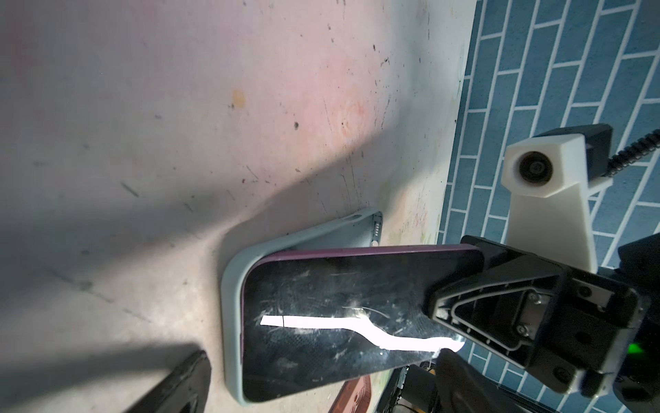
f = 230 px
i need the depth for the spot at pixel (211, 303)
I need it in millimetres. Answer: 96 mm
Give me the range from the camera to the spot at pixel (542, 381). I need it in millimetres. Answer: 127 mm
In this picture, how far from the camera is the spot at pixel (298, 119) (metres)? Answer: 0.114 m
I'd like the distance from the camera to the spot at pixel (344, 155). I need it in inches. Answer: 6.1 in
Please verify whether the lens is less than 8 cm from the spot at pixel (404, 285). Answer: no
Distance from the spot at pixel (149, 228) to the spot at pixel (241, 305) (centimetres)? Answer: 4.2 cm
